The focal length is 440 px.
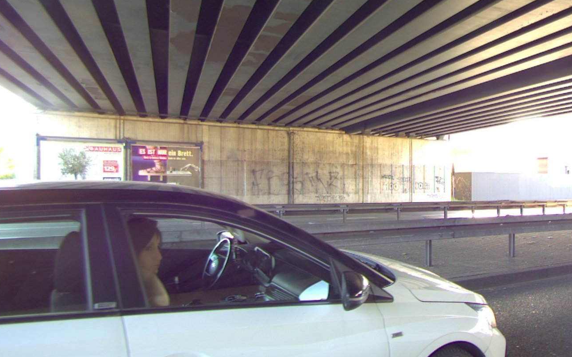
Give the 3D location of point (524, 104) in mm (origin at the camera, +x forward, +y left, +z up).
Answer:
(21006, -12210, 3686)

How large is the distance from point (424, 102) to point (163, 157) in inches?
574

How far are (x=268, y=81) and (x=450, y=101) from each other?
9.41 metres

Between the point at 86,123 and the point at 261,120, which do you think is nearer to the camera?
the point at 86,123

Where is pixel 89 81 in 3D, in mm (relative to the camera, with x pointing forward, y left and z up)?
(17968, 7453, 3601)

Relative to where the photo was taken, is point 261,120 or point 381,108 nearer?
point 381,108

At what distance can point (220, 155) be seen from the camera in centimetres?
2606

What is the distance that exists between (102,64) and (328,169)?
16408mm

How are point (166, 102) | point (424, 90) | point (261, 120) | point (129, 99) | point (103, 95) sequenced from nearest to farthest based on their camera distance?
point (424, 90) < point (103, 95) < point (166, 102) < point (129, 99) < point (261, 120)

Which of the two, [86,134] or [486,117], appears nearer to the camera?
[86,134]

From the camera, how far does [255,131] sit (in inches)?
1057

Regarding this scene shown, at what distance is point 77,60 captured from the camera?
1497cm

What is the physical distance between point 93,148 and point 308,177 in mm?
12163

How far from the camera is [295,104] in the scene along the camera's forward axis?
24.1 m

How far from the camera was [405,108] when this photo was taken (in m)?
25.3

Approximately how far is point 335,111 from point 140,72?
36.2ft

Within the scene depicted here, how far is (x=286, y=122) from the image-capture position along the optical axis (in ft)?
95.8

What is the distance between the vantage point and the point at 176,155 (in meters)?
25.0

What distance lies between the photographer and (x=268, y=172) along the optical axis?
27163 mm

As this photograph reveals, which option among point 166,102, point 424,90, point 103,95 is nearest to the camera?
point 424,90

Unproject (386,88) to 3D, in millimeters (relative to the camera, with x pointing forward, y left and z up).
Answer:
(17780, -4194, 3631)

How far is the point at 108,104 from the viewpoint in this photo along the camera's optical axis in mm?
23715

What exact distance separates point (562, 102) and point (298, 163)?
50.2 feet
